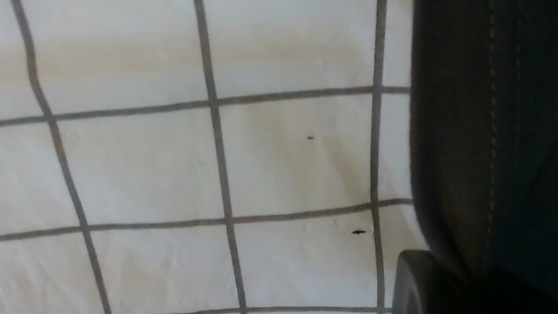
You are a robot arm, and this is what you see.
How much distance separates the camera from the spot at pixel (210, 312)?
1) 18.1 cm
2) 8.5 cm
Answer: 1
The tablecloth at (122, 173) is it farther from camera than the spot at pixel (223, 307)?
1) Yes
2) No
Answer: 2
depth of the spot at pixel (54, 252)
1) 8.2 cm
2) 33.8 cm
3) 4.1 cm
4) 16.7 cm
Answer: 4
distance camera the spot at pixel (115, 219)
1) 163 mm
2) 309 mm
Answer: 1
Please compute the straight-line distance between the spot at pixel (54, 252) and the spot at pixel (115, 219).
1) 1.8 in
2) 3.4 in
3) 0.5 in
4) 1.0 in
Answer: 4
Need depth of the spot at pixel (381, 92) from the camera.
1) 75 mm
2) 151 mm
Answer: 2
